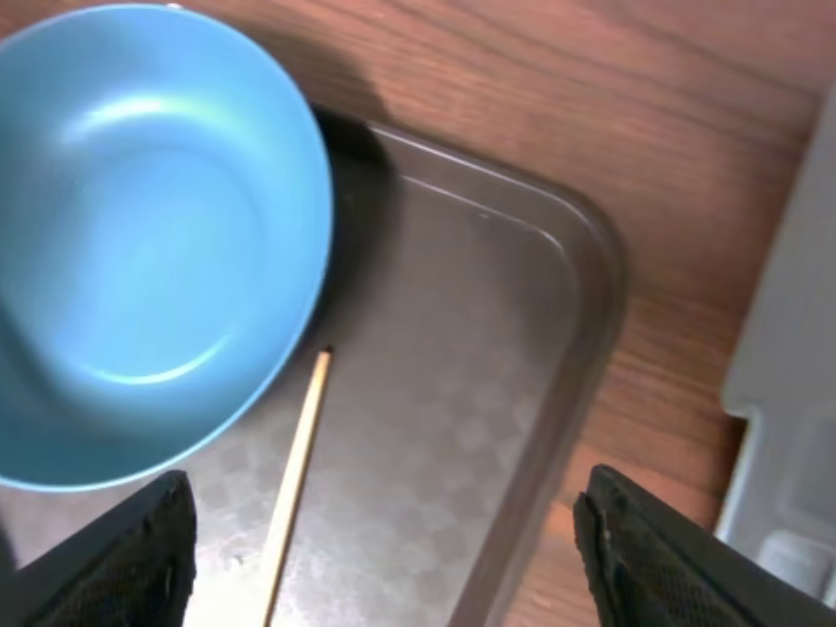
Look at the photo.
[request] What translation, sideways and vertical only, points the jaws at the wooden stick, in centimeters? No need to be exact.
[reply] 4 cm left, then 11 cm down.
[request] Along the approach direction, how far is the wooden stick past the fingertips, in centimeters? No need to be exact.
[reply] 11 cm.
